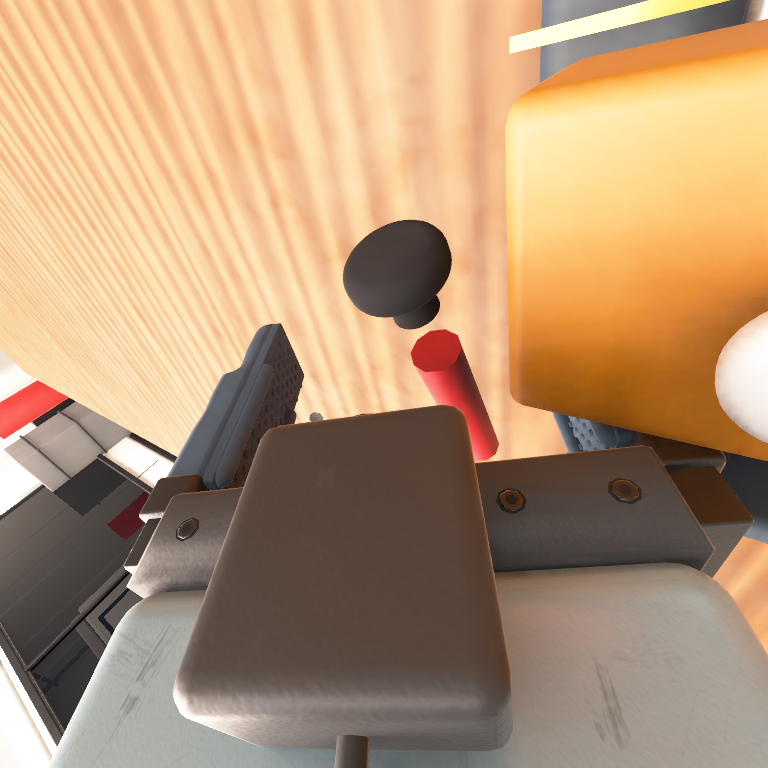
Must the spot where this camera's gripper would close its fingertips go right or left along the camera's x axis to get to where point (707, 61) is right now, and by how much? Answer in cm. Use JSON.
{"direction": "right", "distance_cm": 2.7}

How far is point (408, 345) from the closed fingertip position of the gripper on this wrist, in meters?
0.095

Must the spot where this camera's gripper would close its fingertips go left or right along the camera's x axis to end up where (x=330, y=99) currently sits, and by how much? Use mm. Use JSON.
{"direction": "left", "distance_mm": 33}

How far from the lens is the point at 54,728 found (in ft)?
9.791

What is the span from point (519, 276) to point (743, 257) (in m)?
0.029

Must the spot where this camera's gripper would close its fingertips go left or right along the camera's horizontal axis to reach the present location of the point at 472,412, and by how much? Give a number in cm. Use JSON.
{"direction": "right", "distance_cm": 2.3}

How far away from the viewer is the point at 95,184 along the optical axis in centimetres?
33.1

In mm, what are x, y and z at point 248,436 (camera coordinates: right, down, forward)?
(-39, 15, 114)

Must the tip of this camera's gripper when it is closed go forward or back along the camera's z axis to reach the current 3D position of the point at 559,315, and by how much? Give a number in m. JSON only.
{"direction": "back", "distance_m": 0.087}

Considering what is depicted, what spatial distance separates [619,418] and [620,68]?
0.185 feet

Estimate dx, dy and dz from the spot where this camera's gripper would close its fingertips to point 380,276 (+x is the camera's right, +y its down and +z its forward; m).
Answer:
(-0.009, -0.002, -0.071)

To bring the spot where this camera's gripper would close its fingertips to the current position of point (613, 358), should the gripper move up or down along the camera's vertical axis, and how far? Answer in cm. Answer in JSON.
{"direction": "down", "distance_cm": 1.6}

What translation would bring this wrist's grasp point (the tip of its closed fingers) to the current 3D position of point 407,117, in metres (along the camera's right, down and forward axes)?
(0.001, -0.090, 0.007)

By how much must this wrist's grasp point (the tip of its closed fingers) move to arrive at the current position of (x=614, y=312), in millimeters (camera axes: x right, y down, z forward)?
(29, 9, -92)

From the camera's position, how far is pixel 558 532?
0.061m

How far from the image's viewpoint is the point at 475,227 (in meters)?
0.178

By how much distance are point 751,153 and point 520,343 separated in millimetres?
41

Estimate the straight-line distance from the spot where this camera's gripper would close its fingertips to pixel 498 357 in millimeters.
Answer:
83

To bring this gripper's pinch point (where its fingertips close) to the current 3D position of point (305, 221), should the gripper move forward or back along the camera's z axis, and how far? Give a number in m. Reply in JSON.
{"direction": "forward", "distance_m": 0.074}

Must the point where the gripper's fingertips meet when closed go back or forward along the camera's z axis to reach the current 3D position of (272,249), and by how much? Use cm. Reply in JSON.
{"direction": "forward", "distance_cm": 10.6}
